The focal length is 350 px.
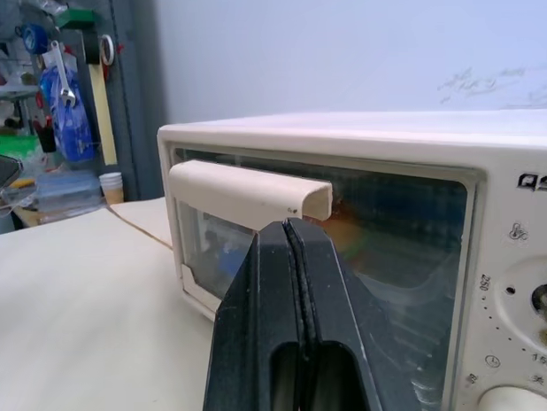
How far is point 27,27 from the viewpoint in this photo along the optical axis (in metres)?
1.237

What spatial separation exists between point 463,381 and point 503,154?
0.114m

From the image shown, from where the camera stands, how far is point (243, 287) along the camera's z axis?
2.80 inches

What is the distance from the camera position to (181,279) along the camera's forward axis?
34.1 centimetres

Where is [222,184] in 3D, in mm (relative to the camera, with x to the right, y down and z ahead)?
(-31, -12, 210)

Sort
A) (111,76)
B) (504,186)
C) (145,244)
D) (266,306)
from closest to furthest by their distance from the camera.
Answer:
(266,306) → (504,186) → (145,244) → (111,76)

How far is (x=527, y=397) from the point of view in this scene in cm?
14.2

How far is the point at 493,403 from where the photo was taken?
0.155 metres

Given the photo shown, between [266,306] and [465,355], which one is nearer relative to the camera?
[266,306]

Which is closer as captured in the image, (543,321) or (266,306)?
(266,306)

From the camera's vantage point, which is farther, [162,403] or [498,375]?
[162,403]

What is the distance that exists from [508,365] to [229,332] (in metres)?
0.153

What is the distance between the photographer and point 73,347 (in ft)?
1.043

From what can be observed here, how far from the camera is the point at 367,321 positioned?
0.062 m

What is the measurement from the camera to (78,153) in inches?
47.80

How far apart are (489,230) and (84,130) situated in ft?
4.308

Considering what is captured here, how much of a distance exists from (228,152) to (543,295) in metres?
0.204

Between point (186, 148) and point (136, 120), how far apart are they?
0.855 meters

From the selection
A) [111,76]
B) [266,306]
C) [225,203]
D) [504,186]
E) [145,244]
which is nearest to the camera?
[266,306]

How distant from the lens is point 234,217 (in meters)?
0.207

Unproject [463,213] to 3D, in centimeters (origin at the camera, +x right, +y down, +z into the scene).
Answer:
(9.2, 0.4, 16.9)

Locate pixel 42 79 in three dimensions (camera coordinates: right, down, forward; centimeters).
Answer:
(-83.6, -45.8, 123.3)

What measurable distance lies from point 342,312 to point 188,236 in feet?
0.924
